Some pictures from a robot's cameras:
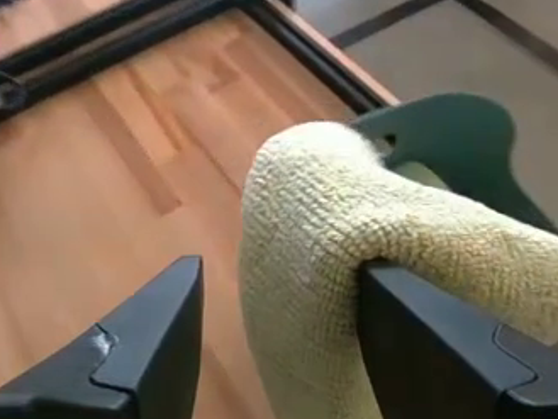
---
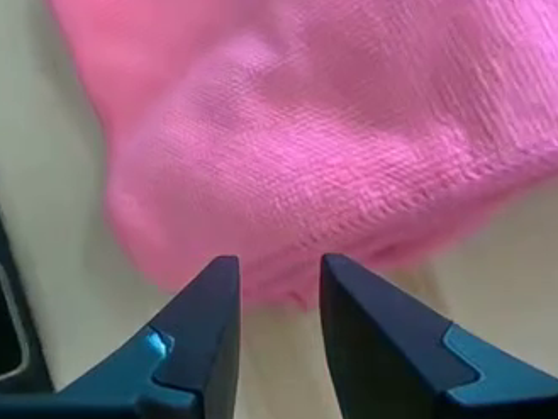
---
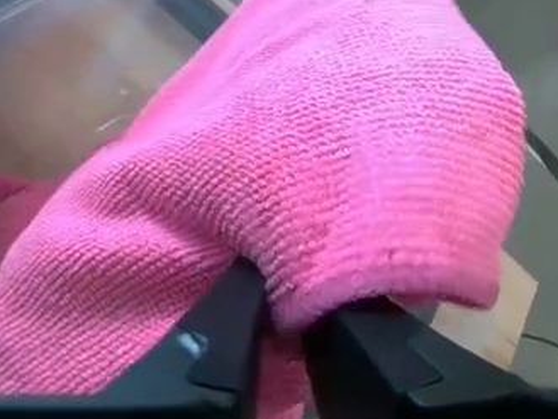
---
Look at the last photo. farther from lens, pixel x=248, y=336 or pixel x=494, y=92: pixel x=494, y=92
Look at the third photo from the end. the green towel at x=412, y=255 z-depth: 10.6 cm
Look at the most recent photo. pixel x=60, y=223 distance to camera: 11.1 cm
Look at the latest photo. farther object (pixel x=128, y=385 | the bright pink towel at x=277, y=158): the bright pink towel at x=277, y=158
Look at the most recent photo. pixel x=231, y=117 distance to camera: 10.7 cm
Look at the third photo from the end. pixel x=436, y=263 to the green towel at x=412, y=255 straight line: 0.5 cm
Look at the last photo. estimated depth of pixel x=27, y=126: 33.0 cm
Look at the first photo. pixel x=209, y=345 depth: 41.3 cm
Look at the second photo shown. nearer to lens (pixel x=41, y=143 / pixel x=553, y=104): pixel x=553, y=104
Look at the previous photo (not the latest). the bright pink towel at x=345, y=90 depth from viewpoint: 14.3 cm
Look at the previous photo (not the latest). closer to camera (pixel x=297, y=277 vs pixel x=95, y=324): pixel x=297, y=277
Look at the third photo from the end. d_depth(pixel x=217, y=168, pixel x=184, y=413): 41.8 cm
